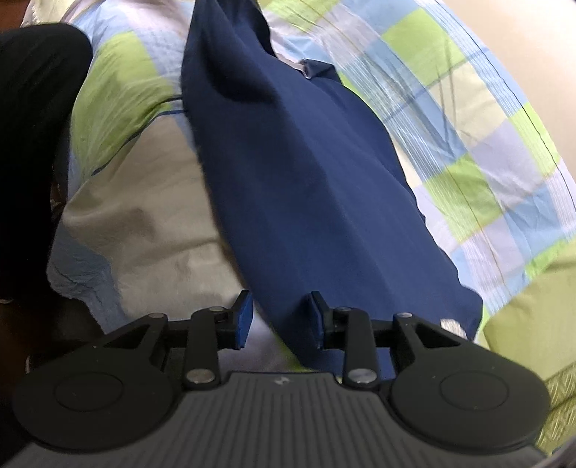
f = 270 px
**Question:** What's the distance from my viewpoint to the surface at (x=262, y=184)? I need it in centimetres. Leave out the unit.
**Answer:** 18.3

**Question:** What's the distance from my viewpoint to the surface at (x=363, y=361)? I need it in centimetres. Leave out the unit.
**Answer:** 6.3

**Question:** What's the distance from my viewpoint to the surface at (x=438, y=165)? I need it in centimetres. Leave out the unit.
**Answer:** 56.9

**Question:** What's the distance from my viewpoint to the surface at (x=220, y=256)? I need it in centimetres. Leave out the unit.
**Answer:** 17.8

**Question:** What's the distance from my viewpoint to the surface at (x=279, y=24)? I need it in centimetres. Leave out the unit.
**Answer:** 58.7

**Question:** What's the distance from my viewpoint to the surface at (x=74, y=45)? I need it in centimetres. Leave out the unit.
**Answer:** 17.5

